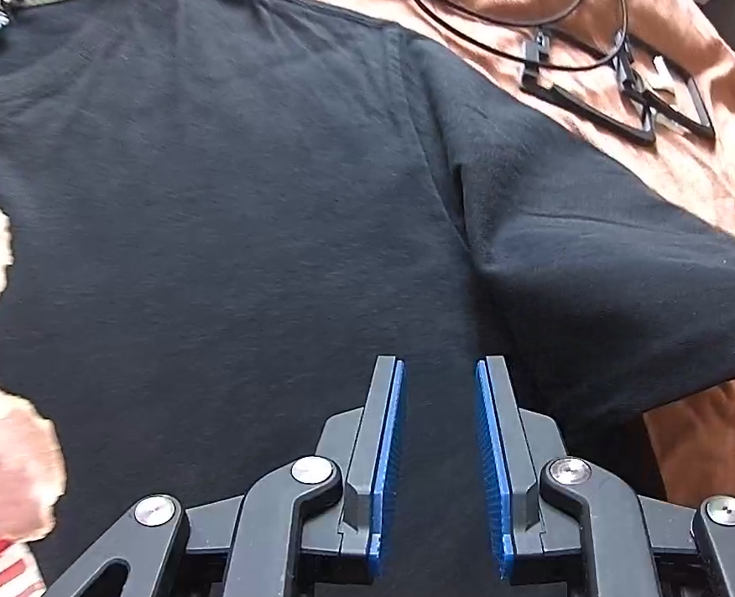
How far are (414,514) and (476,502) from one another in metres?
0.024

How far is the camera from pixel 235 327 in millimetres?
179

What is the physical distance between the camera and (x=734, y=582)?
48mm

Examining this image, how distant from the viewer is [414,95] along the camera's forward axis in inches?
9.91

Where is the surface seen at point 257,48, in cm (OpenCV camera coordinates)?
(-5.9, -12.3, 23.5)

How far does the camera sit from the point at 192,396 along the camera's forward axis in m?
0.165

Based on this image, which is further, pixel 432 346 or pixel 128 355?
pixel 432 346

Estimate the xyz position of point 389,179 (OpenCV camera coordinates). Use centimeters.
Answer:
(0.9, -5.3, 22.6)

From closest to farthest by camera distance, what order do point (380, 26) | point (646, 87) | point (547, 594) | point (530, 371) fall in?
1. point (547, 594)
2. point (530, 371)
3. point (380, 26)
4. point (646, 87)

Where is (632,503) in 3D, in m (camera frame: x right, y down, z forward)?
(0.039, 0.033, 0.068)

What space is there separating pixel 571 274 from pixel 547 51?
0.211 metres

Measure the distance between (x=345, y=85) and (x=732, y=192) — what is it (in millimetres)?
295

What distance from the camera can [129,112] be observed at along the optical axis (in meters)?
0.200

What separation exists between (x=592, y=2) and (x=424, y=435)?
1.151 ft

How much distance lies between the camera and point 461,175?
0.747 feet

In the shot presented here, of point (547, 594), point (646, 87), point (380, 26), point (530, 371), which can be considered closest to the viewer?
point (547, 594)

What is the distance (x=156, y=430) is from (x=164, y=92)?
5.74 inches

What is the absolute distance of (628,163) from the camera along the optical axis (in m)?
0.291

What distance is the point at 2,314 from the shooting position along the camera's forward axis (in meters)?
0.153

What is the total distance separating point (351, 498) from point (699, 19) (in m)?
0.526

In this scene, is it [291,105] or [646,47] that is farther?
[646,47]

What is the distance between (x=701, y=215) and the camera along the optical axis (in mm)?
287

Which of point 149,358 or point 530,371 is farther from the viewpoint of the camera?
point 530,371
